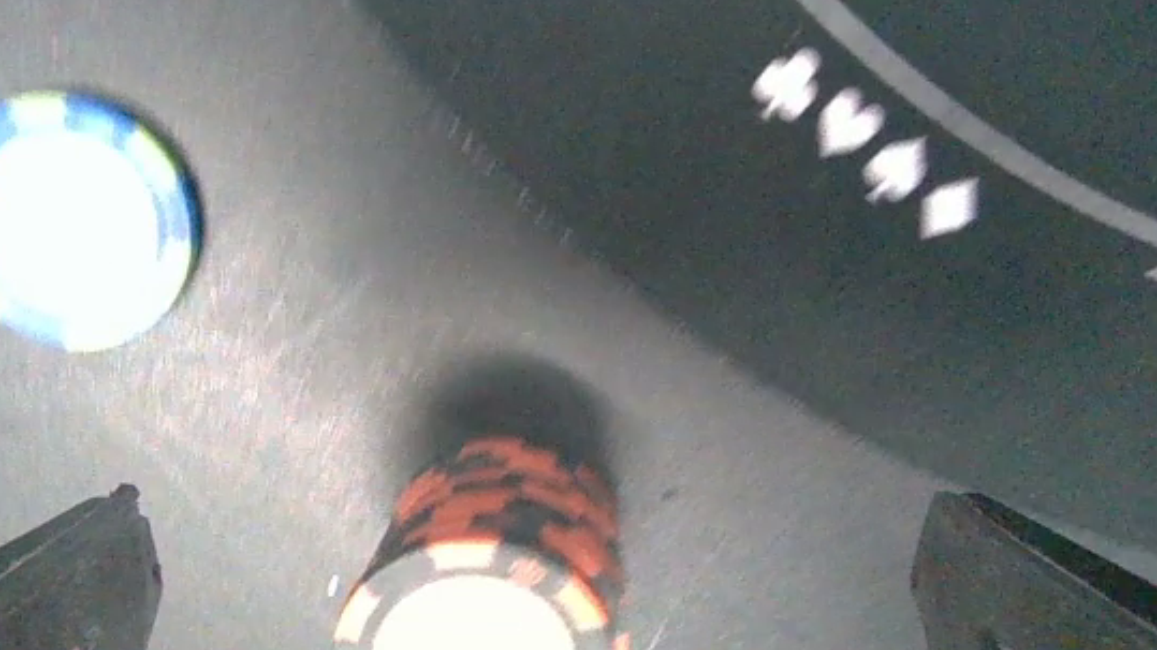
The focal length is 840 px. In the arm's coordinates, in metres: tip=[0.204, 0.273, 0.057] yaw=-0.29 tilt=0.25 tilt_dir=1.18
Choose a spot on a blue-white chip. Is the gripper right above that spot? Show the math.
Blue-white chip: pixel (65, 202)
Where the gripper would land: (528, 390)
Offset right in the picture: about -0.072 m
Offset up in the picture: about 0.033 m
Picture right, in the arm's axes = (cos(yaw), sin(yaw)) = (cos(-0.29), sin(-0.29)) = (0.958, -0.286)
Picture up, in the arm's axes = (-sin(yaw), cos(yaw)) = (0.286, 0.958)
Move = offset right * picture right + offset up * picture up = -0.072 * (0.958, -0.286) + 0.033 * (0.286, 0.958) = (-0.060, 0.052) m
New position = tip + move = (0.204, 0.273) + (-0.060, 0.052) = (0.144, 0.325) m
Distance to move = sqrt((-0.060)^2 + 0.052^2) = 0.079 m
Lined up (within 0.02 m)? 0.079 >= 0.02, so no
